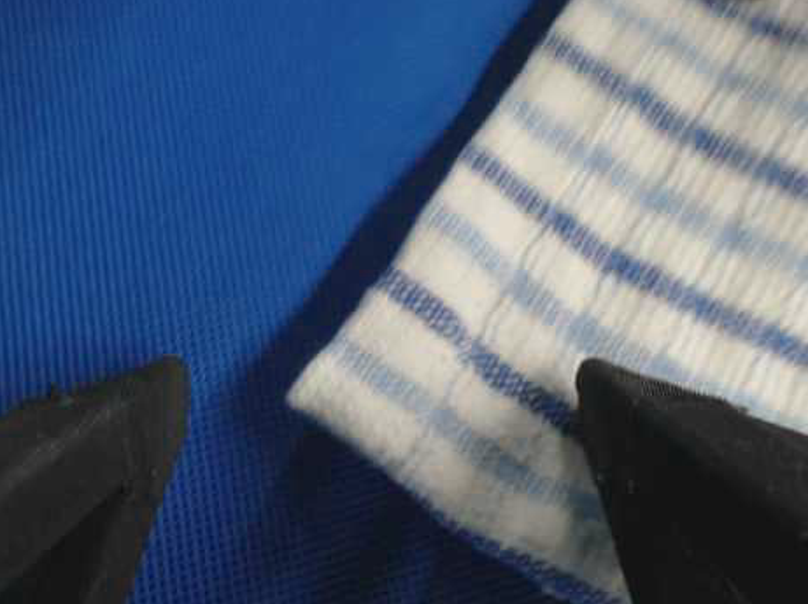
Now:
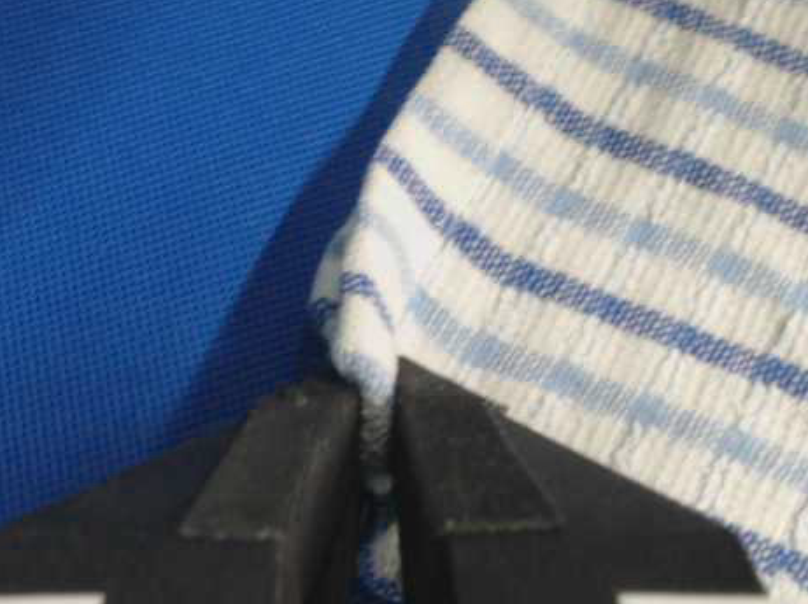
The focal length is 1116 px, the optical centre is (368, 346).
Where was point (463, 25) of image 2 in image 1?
[558, 26]
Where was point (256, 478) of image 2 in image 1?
on the gripper
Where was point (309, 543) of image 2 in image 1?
on the gripper
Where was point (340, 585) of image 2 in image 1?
on the gripper
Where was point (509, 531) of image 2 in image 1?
on the gripper
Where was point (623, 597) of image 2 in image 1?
moved
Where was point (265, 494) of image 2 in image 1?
on the gripper
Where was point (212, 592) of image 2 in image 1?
on the gripper
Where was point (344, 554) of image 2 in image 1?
on the gripper
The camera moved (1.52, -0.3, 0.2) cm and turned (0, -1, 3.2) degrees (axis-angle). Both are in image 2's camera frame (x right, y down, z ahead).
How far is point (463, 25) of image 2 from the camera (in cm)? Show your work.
Match in image 1: (558, 26)
Lens distortion: small
With the camera's turn undone = (558, 26) rotated by (0, 1, -3.2) degrees = (560, 14)
Disparity in x = 560 - 463 = 97 px
Pixels from centre = 560 - 368 = 192 px
Depth = (focal length * move right - pixels from centre * move ahead) / disparity = (1116 * 1.52 - 192 * 0.2) / 97 = (1696.32 - 38.4) / 97 = 1657.92 / 97 = 17.1 cm
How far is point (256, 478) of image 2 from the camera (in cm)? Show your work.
Match in image 1: it moves with the camera, so can't triangulate
Estimated depth ~ 10.8 cm
